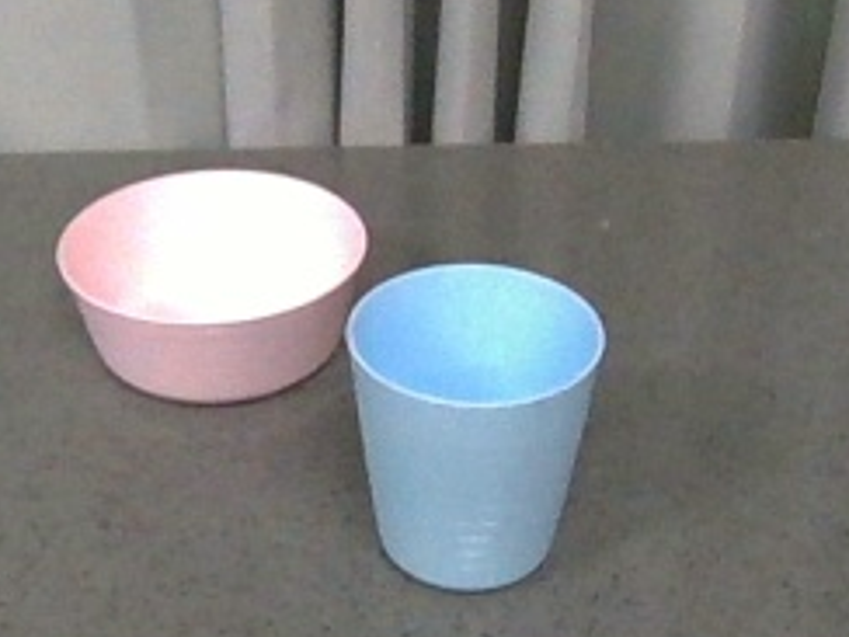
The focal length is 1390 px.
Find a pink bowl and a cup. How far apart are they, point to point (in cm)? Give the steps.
Pink bowl: pixel (210, 280), depth ~ 59.7 cm
Cup: pixel (474, 356), depth ~ 45.5 cm
Difference across the image ~ 10.5 cm
Depth difference = 59.7 - 45.5 = 14.2 cm
Distance = sqrt(difference across the image**2 + depth difference**2) = sqrt(10.5**2 + 14.2**2) = 17.7 cm
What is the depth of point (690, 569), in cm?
45.0
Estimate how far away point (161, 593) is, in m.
0.443
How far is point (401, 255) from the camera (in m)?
0.628
